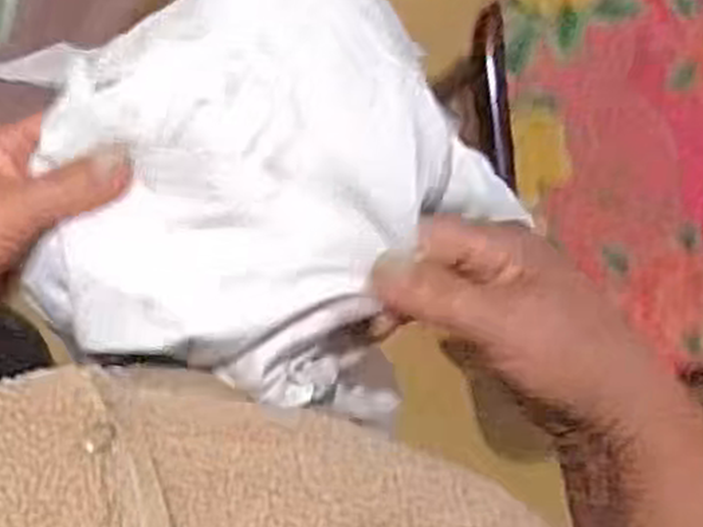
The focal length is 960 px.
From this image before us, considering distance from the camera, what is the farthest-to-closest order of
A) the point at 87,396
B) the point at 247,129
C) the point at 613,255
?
the point at 613,255
the point at 247,129
the point at 87,396

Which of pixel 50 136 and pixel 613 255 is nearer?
pixel 50 136

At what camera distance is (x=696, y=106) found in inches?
45.35

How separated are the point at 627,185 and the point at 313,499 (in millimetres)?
908

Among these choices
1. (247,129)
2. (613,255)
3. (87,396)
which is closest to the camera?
(87,396)

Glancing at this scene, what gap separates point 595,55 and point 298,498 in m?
0.943

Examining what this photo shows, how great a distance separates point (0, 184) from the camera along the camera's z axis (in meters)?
0.392

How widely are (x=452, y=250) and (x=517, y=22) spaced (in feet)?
2.366

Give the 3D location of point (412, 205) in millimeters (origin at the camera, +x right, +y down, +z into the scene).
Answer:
(23, -24, 409)

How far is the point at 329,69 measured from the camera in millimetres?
408

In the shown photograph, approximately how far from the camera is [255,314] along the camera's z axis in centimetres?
39.6

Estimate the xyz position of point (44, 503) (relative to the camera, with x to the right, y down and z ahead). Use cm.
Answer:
(-8.4, 6.6, 25.3)

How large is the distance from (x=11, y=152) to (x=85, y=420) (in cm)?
16.2

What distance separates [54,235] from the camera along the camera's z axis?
39.8 cm

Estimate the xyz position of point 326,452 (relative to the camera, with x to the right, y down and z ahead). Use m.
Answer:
(-0.009, 0.059, 0.307)

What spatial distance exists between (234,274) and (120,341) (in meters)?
0.056

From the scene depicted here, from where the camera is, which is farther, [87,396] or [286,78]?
[286,78]

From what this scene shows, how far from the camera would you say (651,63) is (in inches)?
45.08

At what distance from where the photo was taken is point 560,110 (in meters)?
1.081

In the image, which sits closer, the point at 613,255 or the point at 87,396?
the point at 87,396

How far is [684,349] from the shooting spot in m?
1.112

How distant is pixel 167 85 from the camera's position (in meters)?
0.394
